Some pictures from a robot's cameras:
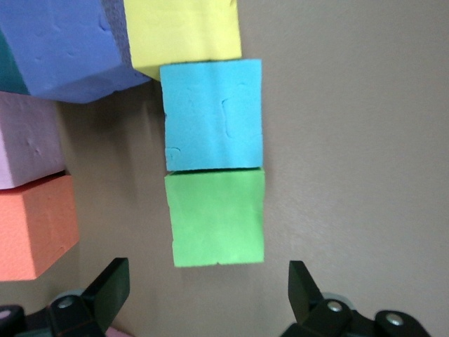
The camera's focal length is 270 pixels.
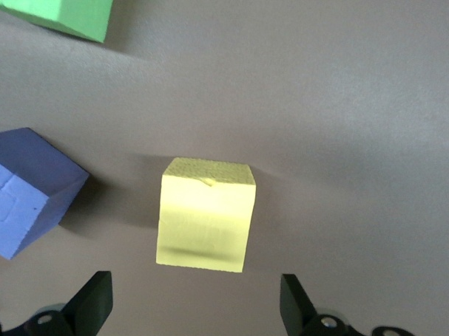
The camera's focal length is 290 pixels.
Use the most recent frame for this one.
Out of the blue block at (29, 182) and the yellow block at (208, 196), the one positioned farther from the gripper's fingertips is the blue block.
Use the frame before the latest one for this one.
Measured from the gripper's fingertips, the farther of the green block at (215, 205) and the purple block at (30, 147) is the purple block.
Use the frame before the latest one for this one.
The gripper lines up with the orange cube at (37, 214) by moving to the left.
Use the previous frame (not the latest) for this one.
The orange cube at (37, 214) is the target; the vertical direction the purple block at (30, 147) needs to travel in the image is down.
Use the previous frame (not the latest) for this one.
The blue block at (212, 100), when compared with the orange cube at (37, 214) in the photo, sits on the right.
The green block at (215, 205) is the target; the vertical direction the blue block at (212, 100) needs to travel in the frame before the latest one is down.
